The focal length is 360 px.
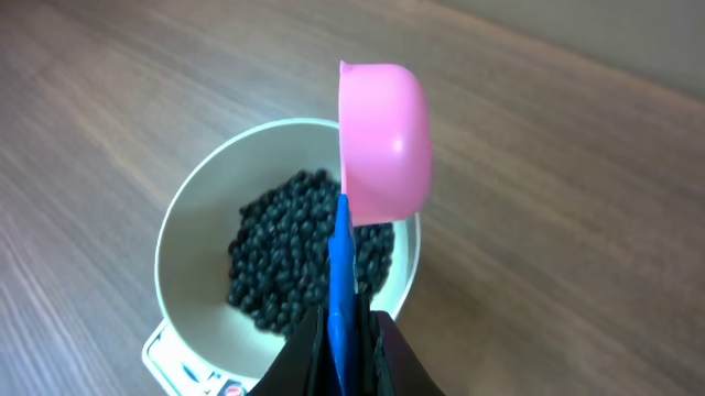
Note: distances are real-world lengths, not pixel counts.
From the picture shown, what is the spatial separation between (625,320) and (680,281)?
2.05 inches

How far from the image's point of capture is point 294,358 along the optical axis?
0.067 metres

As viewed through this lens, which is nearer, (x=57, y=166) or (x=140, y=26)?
(x=57, y=166)

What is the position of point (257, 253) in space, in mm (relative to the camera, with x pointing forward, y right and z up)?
(264, -68, -42)

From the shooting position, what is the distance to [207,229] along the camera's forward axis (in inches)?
10.48

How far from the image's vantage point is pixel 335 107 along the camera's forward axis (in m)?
0.384

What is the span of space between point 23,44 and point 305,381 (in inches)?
28.94

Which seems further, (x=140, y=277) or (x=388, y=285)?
(x=140, y=277)

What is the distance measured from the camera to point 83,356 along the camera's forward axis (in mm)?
317

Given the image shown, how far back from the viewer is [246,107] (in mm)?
408

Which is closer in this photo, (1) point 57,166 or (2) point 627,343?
(2) point 627,343

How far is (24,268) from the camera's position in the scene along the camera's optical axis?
1.210 feet

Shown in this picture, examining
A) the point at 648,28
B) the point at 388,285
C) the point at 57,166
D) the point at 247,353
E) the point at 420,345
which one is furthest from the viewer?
the point at 57,166

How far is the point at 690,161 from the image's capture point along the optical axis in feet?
0.970

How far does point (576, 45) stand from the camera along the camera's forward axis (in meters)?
0.361

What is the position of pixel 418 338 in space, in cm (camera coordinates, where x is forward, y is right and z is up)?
(27.6, 5.4, -10.9)

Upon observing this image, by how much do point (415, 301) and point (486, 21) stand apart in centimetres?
31.8

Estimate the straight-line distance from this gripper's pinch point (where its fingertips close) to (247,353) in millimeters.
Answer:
156

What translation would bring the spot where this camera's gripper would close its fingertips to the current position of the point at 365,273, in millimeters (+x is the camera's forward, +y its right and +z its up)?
(155, 12, -18)

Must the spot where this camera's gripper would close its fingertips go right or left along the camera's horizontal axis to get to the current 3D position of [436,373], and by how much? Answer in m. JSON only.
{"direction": "right", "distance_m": 0.066}

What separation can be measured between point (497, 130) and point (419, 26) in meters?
0.164

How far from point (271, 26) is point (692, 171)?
0.462 metres

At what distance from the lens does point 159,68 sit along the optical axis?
1.519 feet

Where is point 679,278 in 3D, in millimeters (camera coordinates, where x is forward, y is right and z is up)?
(262, 244, -60)

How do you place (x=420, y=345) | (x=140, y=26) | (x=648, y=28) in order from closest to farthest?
(x=420, y=345) → (x=648, y=28) → (x=140, y=26)

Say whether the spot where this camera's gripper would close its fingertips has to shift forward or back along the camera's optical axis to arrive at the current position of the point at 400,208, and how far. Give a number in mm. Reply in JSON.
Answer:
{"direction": "forward", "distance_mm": 58}

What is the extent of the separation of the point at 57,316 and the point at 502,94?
0.484 metres
